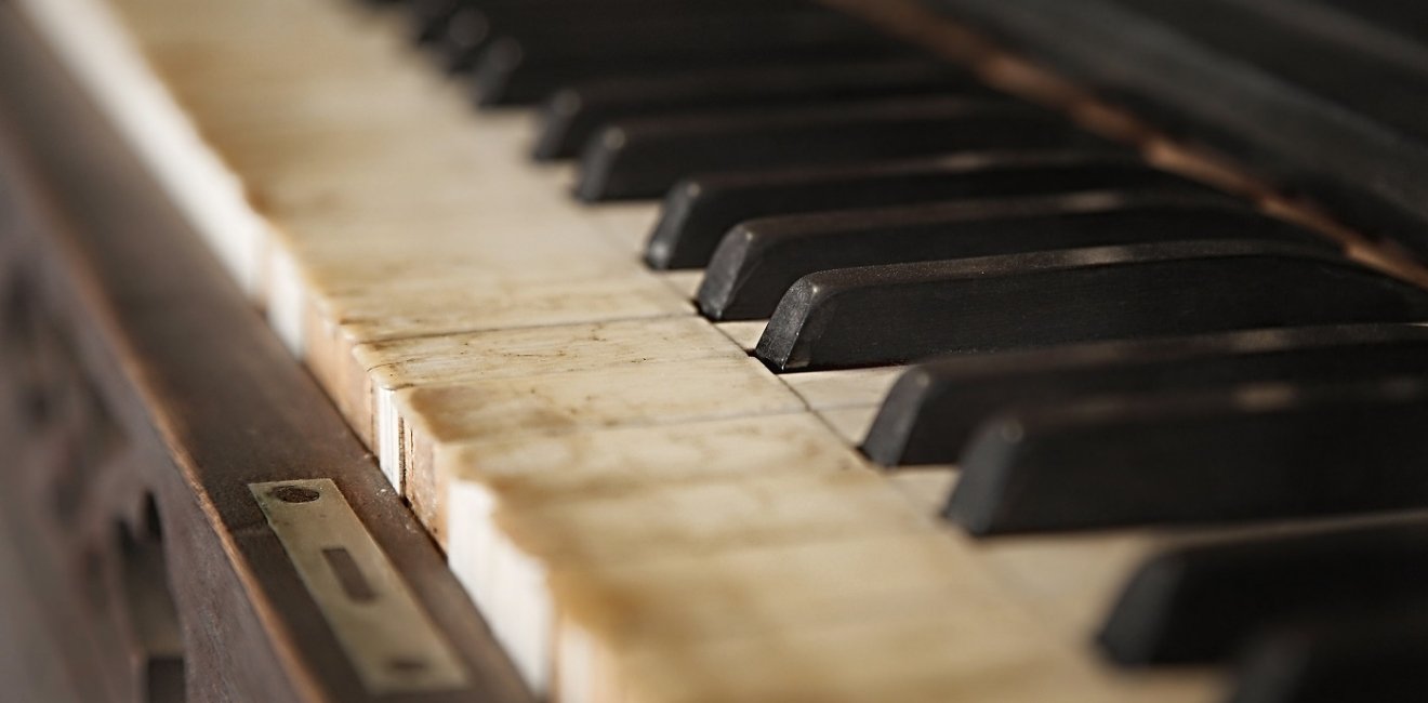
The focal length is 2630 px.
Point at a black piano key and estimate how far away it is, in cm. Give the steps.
Pixel: (964, 236)
Endpoints: (708, 270), (1329, 240)
Size in pixels = sqrt((1329 - 708)^2 + (270 - 240)^2) = 622 px
Real size: about 7.5 cm
Depth = focal length * real size / size in pixels = 2630 * 7.5 / 622 = 31.7 cm
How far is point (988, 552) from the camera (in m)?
0.248
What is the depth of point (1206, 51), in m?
0.368
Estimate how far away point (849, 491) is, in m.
0.260
